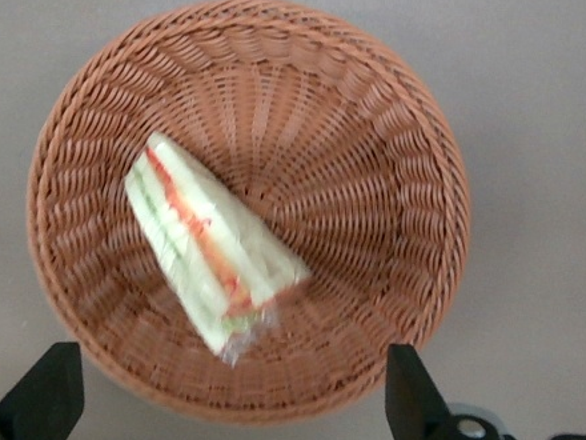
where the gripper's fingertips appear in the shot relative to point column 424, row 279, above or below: below
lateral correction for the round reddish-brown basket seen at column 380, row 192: right
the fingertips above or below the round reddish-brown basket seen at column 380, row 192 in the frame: below
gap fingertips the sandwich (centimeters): 13.6
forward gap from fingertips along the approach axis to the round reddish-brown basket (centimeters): 21.5
